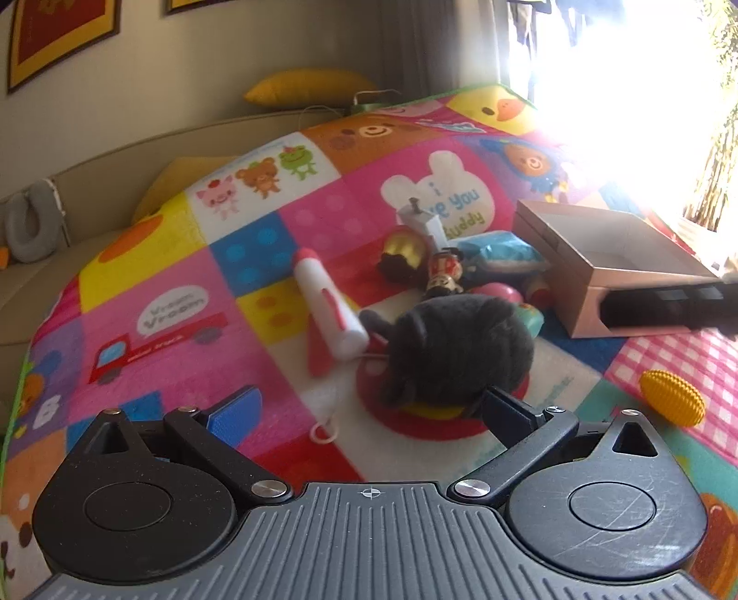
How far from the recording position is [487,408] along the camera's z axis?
0.127m

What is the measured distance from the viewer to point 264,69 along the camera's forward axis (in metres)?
0.994

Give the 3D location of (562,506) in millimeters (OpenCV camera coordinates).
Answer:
(36, 38, 49)

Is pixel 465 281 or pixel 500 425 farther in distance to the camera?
pixel 465 281

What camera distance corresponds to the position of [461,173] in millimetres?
446

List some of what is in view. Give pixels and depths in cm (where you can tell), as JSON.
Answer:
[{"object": "black plush toy", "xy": [457, 356], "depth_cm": 16.8}, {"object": "yellow toy corn", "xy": [671, 404]}]

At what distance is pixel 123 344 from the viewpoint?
28.7 centimetres

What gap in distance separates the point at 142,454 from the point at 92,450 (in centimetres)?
2.0

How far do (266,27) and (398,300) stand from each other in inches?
48.57

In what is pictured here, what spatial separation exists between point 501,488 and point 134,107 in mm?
1477

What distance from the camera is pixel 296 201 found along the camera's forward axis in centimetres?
41.7

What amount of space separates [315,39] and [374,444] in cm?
133.1

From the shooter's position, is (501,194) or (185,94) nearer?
(501,194)

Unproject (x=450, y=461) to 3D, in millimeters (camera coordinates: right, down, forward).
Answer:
(45, 88, 176)

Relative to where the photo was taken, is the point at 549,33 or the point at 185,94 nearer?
the point at 185,94

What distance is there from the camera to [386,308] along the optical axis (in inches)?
12.36

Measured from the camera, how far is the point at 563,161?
48.1 cm

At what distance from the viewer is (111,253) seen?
36.2 centimetres
